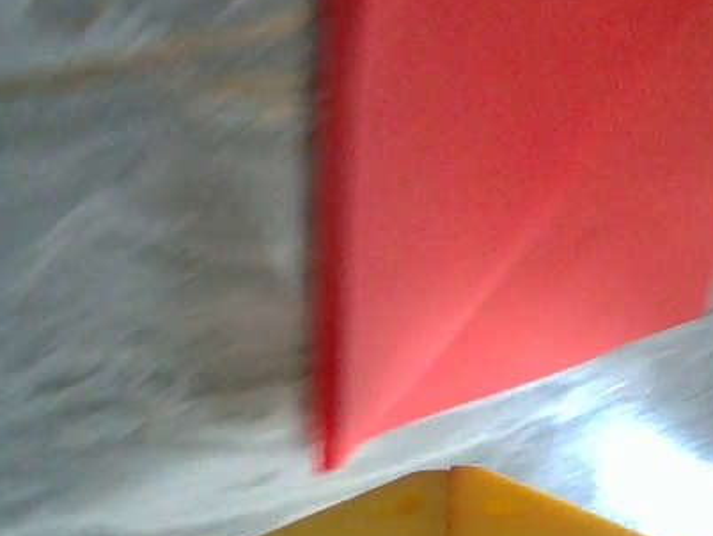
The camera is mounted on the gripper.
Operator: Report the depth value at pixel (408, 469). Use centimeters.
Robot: 12 centimeters
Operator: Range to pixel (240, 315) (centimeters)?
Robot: 9 centimeters
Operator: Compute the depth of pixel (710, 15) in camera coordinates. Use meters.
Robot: 0.11 meters
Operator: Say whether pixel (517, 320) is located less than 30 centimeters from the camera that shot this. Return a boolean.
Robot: true
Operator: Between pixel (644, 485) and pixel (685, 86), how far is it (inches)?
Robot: 4 inches
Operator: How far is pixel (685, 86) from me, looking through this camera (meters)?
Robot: 0.11 meters
